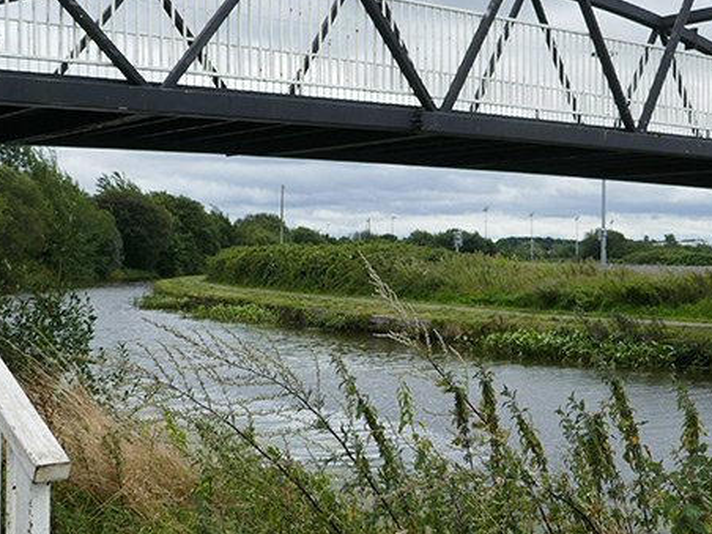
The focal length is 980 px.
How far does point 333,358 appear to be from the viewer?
4812mm

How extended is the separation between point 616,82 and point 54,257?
27.3 feet

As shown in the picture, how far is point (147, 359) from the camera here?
18545mm

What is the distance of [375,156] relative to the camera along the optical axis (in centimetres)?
1518

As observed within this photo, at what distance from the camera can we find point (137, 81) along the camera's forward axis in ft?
32.7

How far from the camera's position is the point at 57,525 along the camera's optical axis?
539cm

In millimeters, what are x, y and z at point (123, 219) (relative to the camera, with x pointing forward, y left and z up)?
(52392, 12597, 2563)

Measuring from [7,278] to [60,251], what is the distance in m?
0.74

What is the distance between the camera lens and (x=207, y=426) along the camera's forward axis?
5512mm

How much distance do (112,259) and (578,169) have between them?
113 feet

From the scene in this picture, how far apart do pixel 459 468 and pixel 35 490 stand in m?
1.99

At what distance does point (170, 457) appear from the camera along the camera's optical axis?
7.02 meters

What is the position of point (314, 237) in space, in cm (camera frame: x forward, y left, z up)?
(5919, 254, 182)

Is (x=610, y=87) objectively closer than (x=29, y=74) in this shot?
No

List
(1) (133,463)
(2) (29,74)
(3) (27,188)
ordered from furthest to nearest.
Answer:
(3) (27,188) → (2) (29,74) → (1) (133,463)

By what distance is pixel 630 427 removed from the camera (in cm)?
524

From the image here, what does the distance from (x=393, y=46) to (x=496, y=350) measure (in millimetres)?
13010

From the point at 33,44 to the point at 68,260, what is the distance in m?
2.19

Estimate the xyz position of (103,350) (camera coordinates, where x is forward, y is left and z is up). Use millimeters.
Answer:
(8431, 2207, -729)

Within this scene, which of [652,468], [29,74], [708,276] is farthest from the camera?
[708,276]

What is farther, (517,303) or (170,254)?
(170,254)

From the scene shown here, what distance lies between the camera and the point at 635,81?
637 inches

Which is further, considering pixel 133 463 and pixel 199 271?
pixel 199 271
